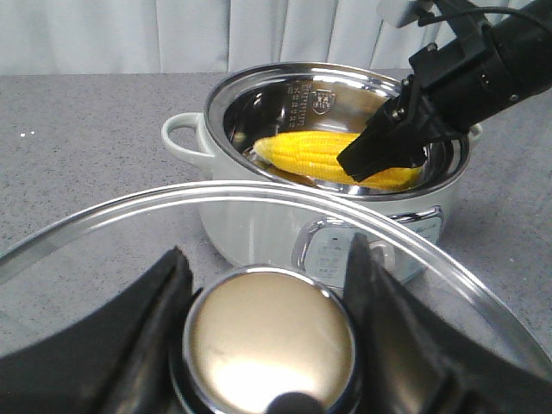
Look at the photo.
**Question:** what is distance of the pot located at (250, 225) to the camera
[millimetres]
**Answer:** 319 millimetres

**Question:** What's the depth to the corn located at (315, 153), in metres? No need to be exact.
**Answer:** 0.43 metres

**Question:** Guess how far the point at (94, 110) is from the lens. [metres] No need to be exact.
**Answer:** 0.61 metres

